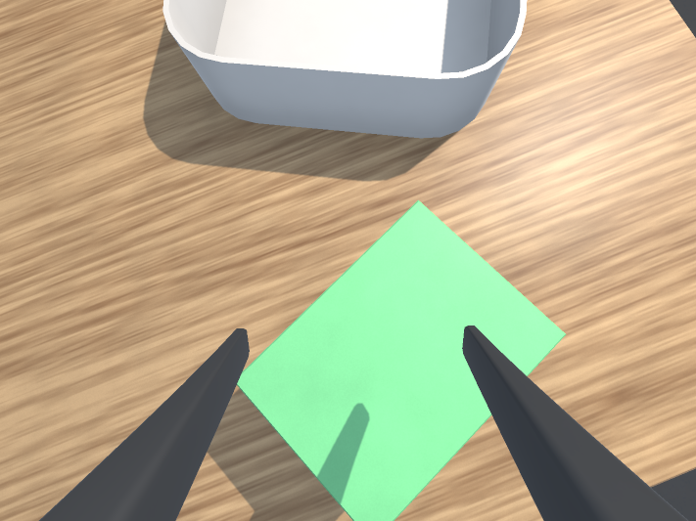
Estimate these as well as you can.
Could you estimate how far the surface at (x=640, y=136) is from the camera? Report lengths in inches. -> Maybe 10 inches.
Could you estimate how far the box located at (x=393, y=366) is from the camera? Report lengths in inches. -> Maybe 7 inches.
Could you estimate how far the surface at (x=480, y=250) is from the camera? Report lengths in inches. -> Maybe 10 inches.
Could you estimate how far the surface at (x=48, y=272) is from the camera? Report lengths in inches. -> Maybe 10 inches.
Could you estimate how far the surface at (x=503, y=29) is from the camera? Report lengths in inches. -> Maybe 9 inches.
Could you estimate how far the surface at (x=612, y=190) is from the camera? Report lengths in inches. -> Maybe 10 inches.
